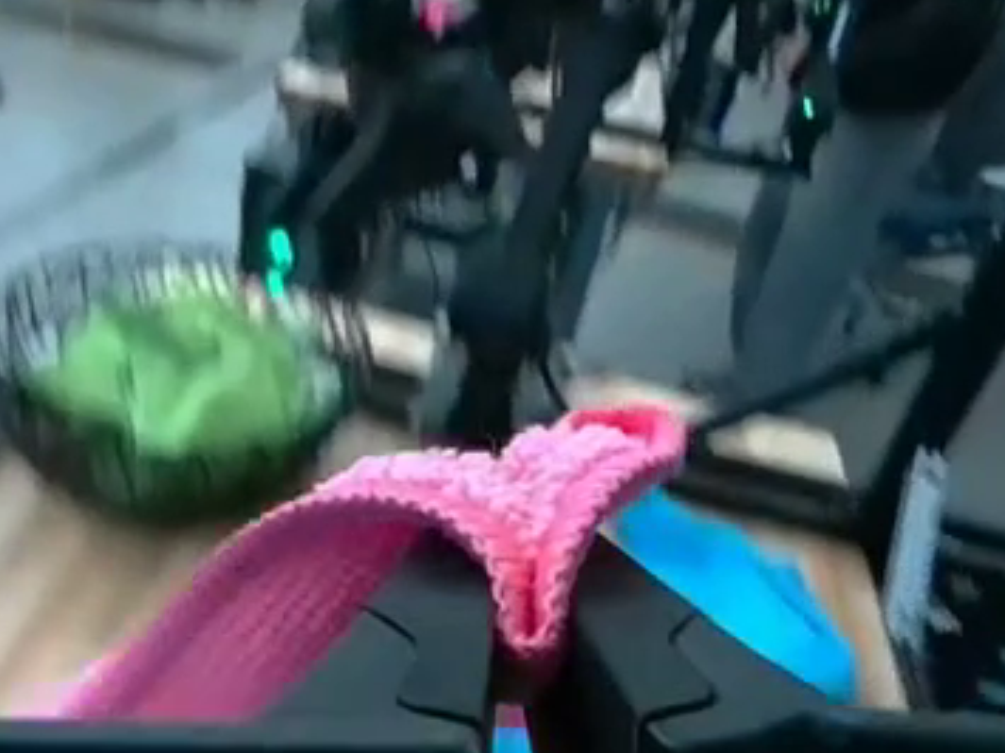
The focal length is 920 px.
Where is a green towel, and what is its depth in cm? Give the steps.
Pixel: (176, 372)
Opposite edges: (39, 394), (312, 360)
Apparent span = sqrt((312 - 39)^2 + (394 - 360)^2) = 275 px
Physical span: about 20.5 cm
Depth = focal length * physical span / apparent span = 920 * 20.5 / 275 = 68.6 cm
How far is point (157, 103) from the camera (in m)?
4.138
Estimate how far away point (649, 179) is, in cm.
175.7
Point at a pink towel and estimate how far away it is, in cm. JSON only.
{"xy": [516, 502], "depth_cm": 9.4}
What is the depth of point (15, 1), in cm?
509.6
